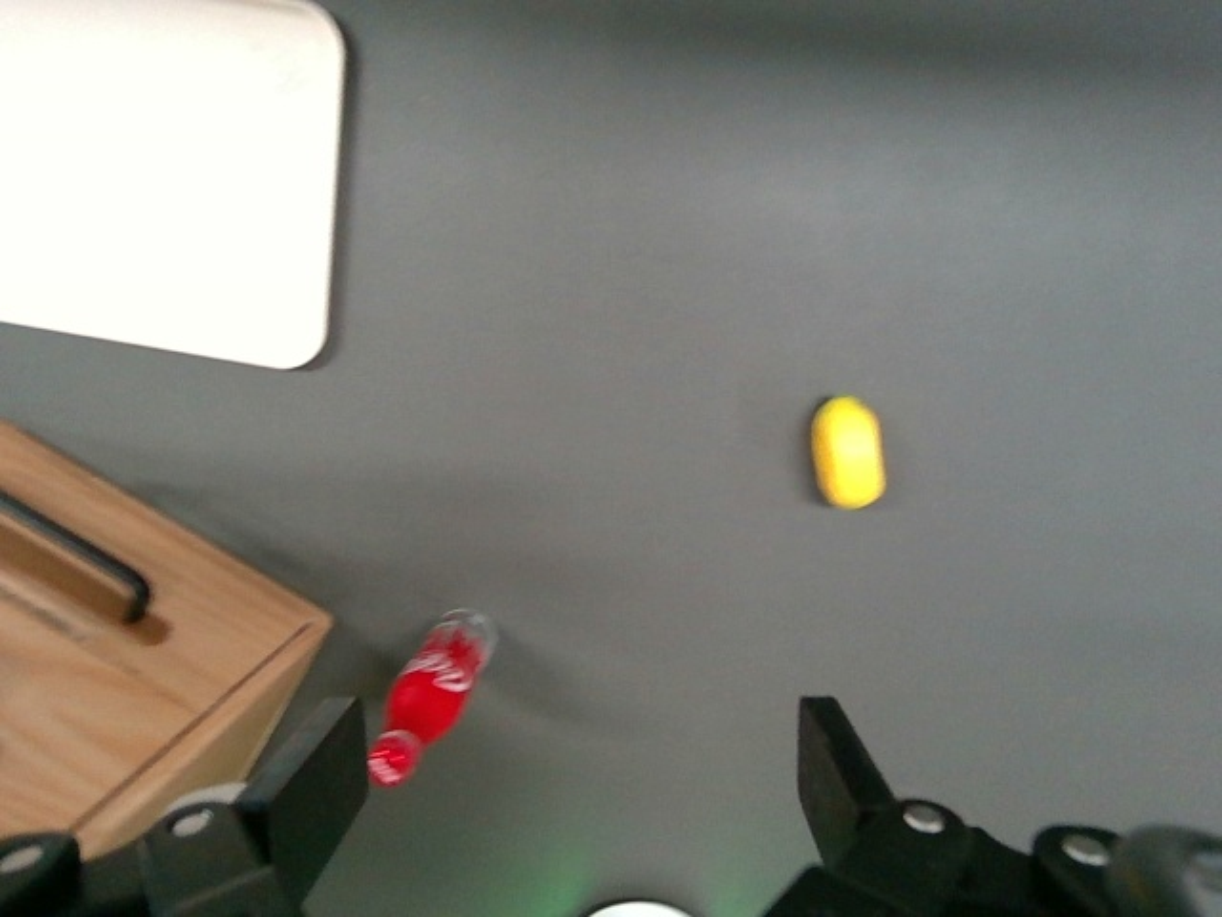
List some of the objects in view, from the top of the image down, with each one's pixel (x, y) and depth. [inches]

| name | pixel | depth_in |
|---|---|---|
| white tray | [168, 169] | 21.8 |
| yellow capsule | [846, 440] | 20.9 |
| red soda bottle | [430, 694] | 20.5 |
| wooden drawer box | [105, 719] | 17.2 |

